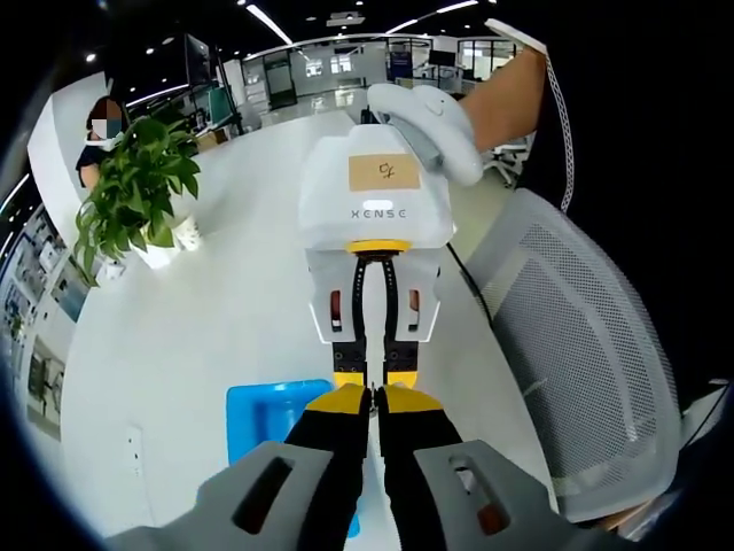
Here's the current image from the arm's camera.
Distance of point <497, 392> relative to point <551, 397>?
(a) 8 centimetres (b) 5 centimetres
(a) 8 centimetres
Tell me if point <551, 397> is beyond 14 centimetres from the camera.
(a) No (b) Yes
(b) Yes
Depth estimate for point <459, 193>, please.
(a) 180 centimetres (b) 116 centimetres (c) 75 centimetres
(a) 180 centimetres
Checking: how far is point <419, 323> from my camera right now?
(a) 10 centimetres (b) 15 centimetres
(b) 15 centimetres
